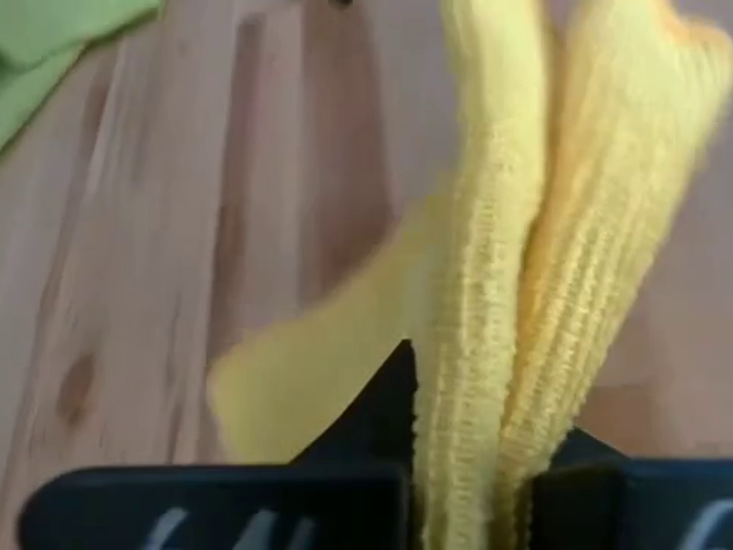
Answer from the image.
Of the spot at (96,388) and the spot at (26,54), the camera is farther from the spot at (26,54).
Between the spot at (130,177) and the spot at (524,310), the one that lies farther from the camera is the spot at (130,177).
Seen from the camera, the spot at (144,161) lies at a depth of 27.8 cm.
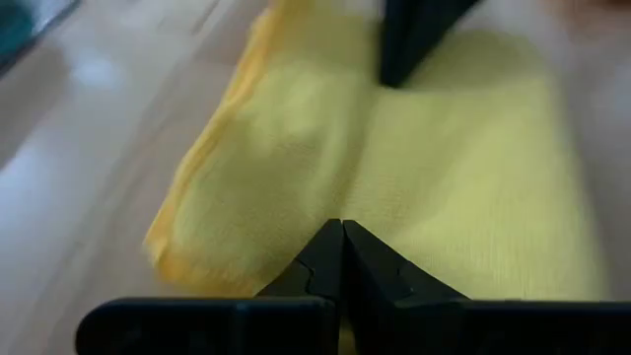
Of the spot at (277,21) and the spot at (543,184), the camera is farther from the spot at (277,21).
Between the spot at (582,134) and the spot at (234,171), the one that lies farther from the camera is the spot at (582,134).
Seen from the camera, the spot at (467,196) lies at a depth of 12.3 cm.
